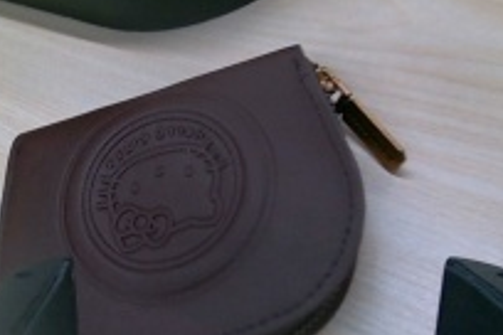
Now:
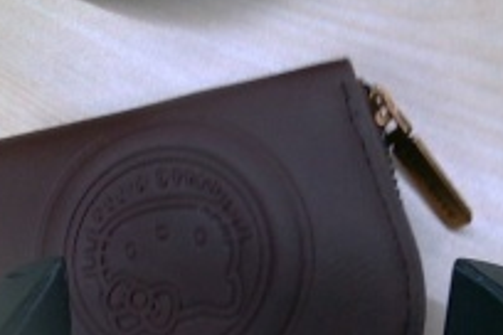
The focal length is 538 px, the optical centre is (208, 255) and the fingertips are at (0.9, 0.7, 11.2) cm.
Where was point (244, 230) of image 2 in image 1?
[223, 162]
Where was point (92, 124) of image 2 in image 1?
[106, 108]
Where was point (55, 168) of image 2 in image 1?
[78, 138]
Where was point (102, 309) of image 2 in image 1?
[111, 232]
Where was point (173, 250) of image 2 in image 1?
[168, 183]
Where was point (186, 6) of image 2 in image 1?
[183, 41]
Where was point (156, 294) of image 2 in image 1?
[154, 216]
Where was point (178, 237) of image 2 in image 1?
[172, 173]
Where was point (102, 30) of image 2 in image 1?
[119, 64]
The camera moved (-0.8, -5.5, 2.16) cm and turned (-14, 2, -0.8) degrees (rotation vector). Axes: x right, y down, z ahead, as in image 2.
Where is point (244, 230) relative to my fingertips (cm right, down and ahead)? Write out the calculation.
In image 1: (223, 162)
Lens distortion: small
With the camera's turn undone = (223, 162) rotated by (14, -2, 0.8) degrees = (207, 18)
Parallax in y = 18 - 230 = -212 px
Pixels from centre = 18 - 255 = -237 px
Depth = (focal length * move down - pixels from centre * move ahead) / parallax = (538 * (-5.5) - (-237) * 2.16) / (-212) = (-2959 - (-511.92)) / (-212) = -2447.08 / (-212) = 11.5 cm
Right of the camera = (x - centre x) * depth / focal length = (244 - 208) * 11.5 / 538 = 0.8 cm
Down from the camera = (y - centre y) * depth / focal length = (230 - 255) * 11.5 / 538 = -0.5 cm
From the fingertips = (right, down, depth) - fingertips = (0.8, -0.5, 11.5) - (0.9, 0.7, 11.2) = (-0.1, -1.2, 0.3) cm
Between the fingers? maybe
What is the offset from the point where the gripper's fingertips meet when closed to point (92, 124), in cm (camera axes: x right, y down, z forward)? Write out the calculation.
In image 1: (106, 108)
Lens distortion: small
With the camera's turn undone = (106, 108) rotated by (14, -2, 0.8) degrees = (78, -50)
Parallax in y = -50 - 124 = -174 px
Pixels from centre = -50 - 255 = -305 px
Depth = (focal length * move down - pixels from centre * move ahead) / parallax = (538 * (-5.5) - (-305) * 2.16) / (-174) = (-2959 - (-658.8)) / (-174) = -2300.2 / (-174) = 13.2 cm
Right of the camera = (x - centre x) * depth / focal length = (92 - 208) * 13.2 / 538 = -2.8 cm
Down from the camera = (y - centre y) * depth / focal length = (124 - 255) * 13.2 / 538 = -3.2 cm
From the fingertips = (right, down, depth) - fingertips = (-2.8, -3.2, 13.2) - (0.9, 0.7, 11.2) = (-3.7, -3.9, 2.0) cm
Between the fingers? no
